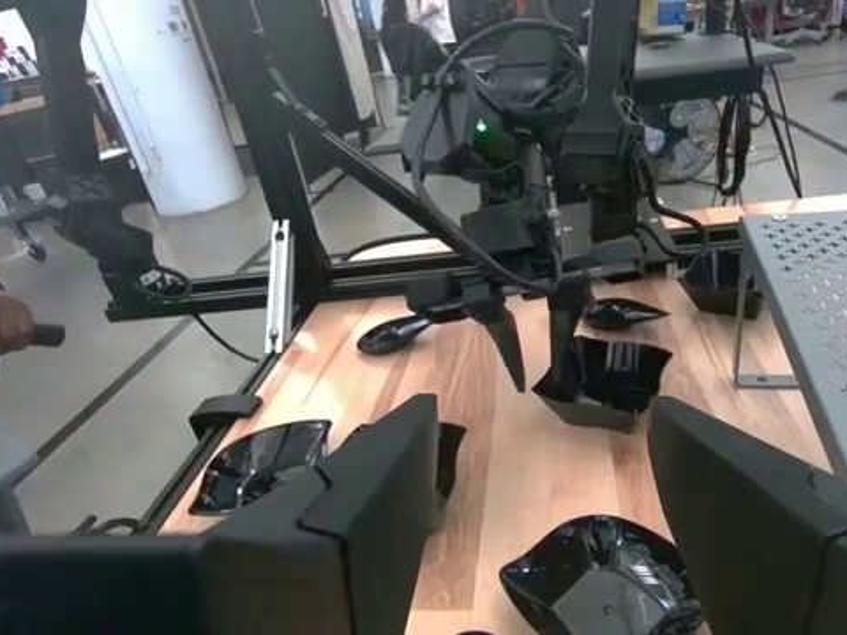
Query: Determine the lateral and vertical displacement of the end effector required to align it with the glossy black pointed mini plate near (600,579) in the gripper's own frame. Give it in inches. Answer in JSON. Use signs: + is right and down.
Result: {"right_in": 1.8, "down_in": 6.9}
Query: How far is the glossy black pointed mini plate near (600,579) from where the picture was taken in inches? Answer in JSON.
Result: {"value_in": 11.6}
